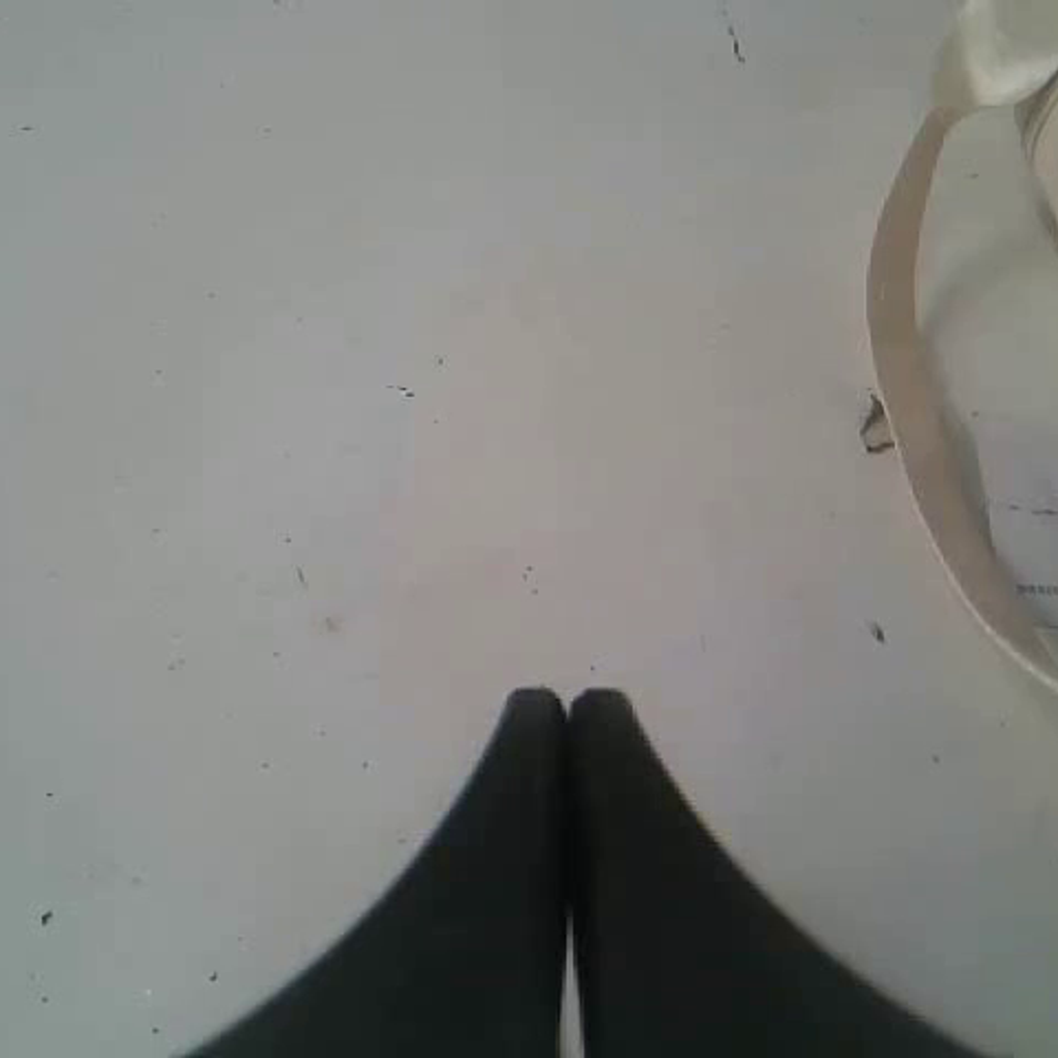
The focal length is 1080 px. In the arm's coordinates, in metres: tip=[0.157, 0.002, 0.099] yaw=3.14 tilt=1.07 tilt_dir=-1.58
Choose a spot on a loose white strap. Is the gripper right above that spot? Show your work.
Loose white strap: pixel (909, 441)
Where the gripper would land: (553, 1040)
Offset right in the image ~ 0.094 m
Offset up in the image ~ 0.144 m
Image right, in the arm's axes = (cos(yaw), sin(yaw)) = (cos(3.14), sin(3.14)) = (-1.000, 0.002)
Image up, in the arm's axes = (-sin(yaw), cos(yaw)) = (-0.002, -1.000)
Move = offset right * image right + offset up * image up = 0.094 * (-1.000, 0.002) + 0.144 * (-0.002, -1.000) = (-0.094, -0.144) m
Goal = tip + move = (0.157, 0.002) + (-0.094, -0.144) = (0.063, -0.142) m
Distance to move = sqrt((-0.094)**2 + (-0.144)**2) = 0.172 m
Lined up (within 0.02 m)? 0.172 >= 0.02, so no
